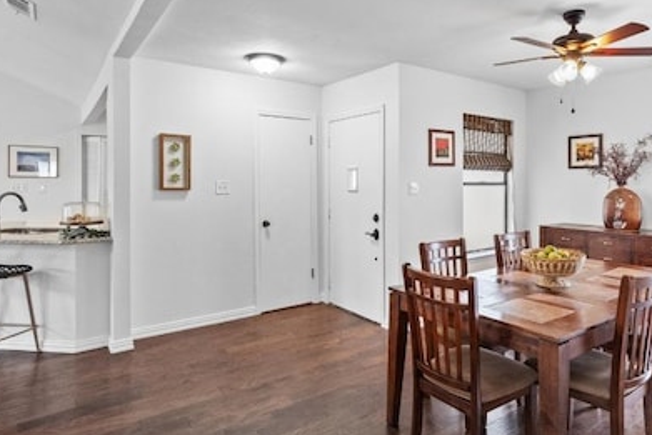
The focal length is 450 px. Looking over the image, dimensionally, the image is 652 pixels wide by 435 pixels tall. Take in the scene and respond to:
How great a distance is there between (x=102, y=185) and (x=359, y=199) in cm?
429

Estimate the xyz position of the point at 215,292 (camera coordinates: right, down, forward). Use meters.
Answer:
(-0.99, 0.68, 4.46)

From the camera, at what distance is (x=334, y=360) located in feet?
11.5

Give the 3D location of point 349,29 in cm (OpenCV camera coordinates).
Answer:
(18, -134, 313)

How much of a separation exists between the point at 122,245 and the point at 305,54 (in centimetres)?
214

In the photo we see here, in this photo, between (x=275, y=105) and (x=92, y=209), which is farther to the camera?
(x=92, y=209)

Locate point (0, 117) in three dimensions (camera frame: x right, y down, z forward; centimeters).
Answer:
(-408, -130, 622)

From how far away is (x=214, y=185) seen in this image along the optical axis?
173 inches

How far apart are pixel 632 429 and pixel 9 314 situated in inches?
177

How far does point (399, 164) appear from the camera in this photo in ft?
13.1

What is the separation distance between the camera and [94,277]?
3.94 metres

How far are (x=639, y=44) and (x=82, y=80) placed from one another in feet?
18.2

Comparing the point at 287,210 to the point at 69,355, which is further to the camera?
the point at 287,210

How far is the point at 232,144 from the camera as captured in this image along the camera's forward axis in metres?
4.45

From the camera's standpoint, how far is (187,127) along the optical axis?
4.23 m

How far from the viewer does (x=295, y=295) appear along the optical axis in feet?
16.1

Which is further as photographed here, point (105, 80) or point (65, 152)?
point (65, 152)

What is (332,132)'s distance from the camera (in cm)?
481

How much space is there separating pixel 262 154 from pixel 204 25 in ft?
5.35

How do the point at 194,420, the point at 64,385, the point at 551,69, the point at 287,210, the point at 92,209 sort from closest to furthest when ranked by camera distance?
the point at 194,420 → the point at 64,385 → the point at 551,69 → the point at 287,210 → the point at 92,209

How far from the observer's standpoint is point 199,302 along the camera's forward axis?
14.4 ft

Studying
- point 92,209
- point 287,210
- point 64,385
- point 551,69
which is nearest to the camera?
point 64,385

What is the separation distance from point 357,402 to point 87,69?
4.10 m
